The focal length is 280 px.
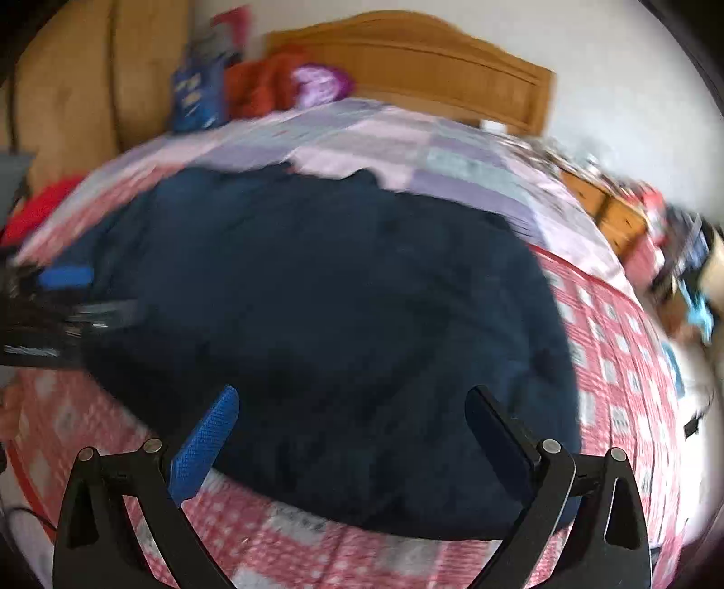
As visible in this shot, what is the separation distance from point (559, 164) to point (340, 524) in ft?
5.803

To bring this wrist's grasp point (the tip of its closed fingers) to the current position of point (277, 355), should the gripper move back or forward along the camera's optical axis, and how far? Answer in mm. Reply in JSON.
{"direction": "forward", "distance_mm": 59}

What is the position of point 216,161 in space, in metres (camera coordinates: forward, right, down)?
(0.624, -0.381, -0.390)

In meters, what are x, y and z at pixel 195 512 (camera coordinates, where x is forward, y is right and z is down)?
(0.131, -0.115, 0.149)

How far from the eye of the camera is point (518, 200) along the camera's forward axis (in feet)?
1.955

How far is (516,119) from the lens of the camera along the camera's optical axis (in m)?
1.252

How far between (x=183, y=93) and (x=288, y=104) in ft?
1.829

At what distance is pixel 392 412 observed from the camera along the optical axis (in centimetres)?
16.9

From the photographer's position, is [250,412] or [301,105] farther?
[301,105]

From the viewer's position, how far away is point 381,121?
1067 millimetres

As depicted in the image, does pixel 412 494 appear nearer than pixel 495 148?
Yes

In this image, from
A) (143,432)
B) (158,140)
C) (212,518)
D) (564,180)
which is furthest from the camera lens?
(564,180)

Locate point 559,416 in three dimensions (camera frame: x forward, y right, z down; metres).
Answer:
(0.158, 0.157, 0.086)

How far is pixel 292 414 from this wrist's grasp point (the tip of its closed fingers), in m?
0.066

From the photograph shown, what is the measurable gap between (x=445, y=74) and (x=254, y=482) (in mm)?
1972

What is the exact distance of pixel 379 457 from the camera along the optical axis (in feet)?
0.494

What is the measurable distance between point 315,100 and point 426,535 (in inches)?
65.90

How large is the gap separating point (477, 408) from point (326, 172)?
58.4 centimetres

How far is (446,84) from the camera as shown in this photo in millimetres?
1264

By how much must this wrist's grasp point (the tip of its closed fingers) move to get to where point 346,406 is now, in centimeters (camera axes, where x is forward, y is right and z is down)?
(4.2, -0.7, 3.0)

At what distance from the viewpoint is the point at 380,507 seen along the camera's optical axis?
13.3cm

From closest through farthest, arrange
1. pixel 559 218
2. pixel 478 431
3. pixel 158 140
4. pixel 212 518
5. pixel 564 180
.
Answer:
1. pixel 478 431
2. pixel 212 518
3. pixel 559 218
4. pixel 158 140
5. pixel 564 180

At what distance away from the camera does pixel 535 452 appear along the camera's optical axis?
2.44 inches

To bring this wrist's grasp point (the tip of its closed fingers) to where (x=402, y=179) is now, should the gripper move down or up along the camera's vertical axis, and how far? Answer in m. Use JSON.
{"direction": "up", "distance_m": 0.310}

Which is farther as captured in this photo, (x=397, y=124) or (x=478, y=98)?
(x=478, y=98)

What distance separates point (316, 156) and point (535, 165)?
104.2 centimetres

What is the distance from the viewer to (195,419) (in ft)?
0.253
